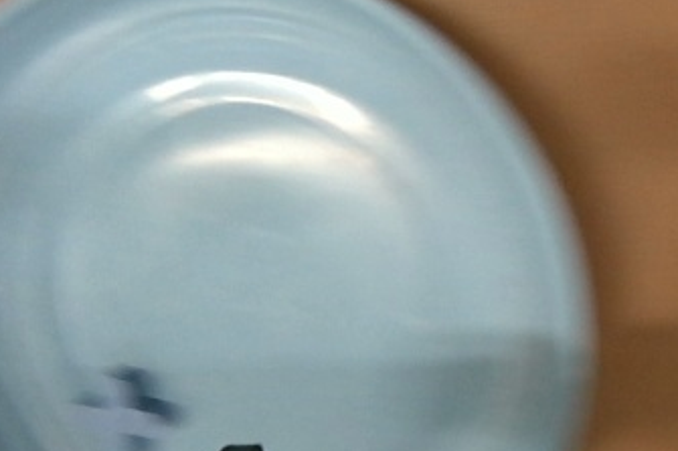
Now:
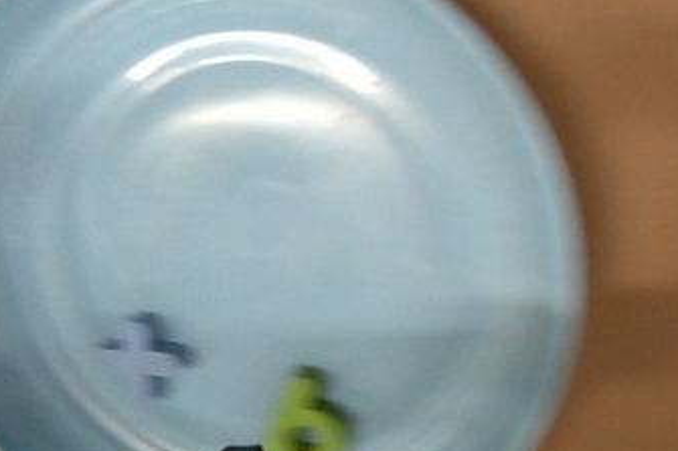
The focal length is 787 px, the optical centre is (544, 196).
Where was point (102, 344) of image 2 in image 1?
[83, 401]
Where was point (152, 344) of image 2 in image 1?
[136, 402]
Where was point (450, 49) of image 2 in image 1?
[447, 87]
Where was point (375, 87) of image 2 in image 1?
[369, 130]
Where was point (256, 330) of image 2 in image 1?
[244, 386]
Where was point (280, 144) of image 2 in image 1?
[271, 188]
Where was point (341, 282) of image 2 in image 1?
[334, 334]
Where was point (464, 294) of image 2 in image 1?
[464, 347]
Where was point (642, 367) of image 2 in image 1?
[656, 426]
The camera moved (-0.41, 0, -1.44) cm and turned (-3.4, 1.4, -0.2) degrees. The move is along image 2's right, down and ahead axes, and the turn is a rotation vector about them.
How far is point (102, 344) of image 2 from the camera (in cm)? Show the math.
Match in image 1: (83, 401)
Lens distortion: small
Corrected for the turn = (83, 401) rotated by (3.4, -1.4, 0.2) degrees = (63, 353)
Disparity in x = 63 - 102 = -39 px
Pixels from centre = 63 - 544 = -481 px
Depth = (focal length × move right - pixels from centre × move ahead) / disparity = (787 × (-0.41) - (-481) × (-1.44)) / (-39) = (-322.67 - 692.64) / (-39) = -1015.31 / (-39) = 26.0 cm
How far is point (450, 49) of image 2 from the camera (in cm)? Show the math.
Match in image 1: (447, 87)
Lens distortion: small
Corrected for the turn = (447, 87) rotated by (3.4, -1.4, 0.2) degrees = (427, 38)
Disparity in x = 427 - 450 = -23 px
Pixels from centre = 427 - 544 = -117 px
Depth = (focal length × move right - pixels from centre × move ahead) / disparity = (787 × (-0.41) - (-117) × (-1.44)) / (-23) = (-322.67 - 168.48) / (-23) = -491.15 / (-23) = 21.4 cm
